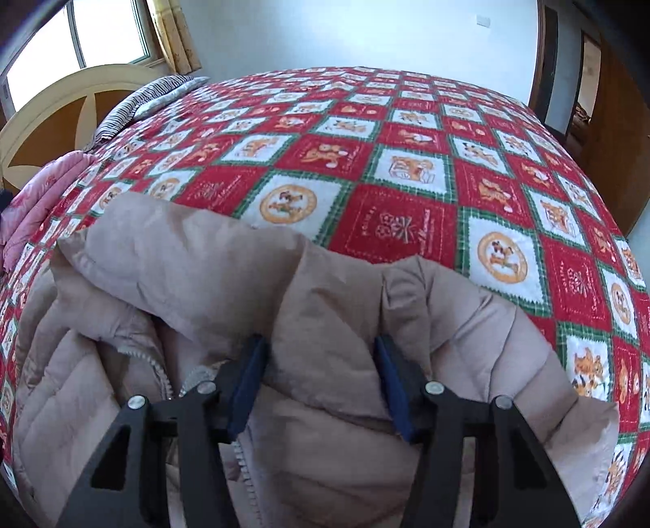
distance from the surface at [266, 160] to the surface at [260, 306]? Roughly is fine.
Answer:
8 in.
What's the distance to the surface at [328, 435] from the camera position? Roughly is fine.
Answer:
3 in.
How far does the surface at [315, 432] lie from the point of view of this shot? Roughly is fine.
Answer:
3 in.
I need the actual distance from the surface at [366, 74] to the surface at [328, 435], not the on-screen one. Roughly is fine.
Answer:
36 in.
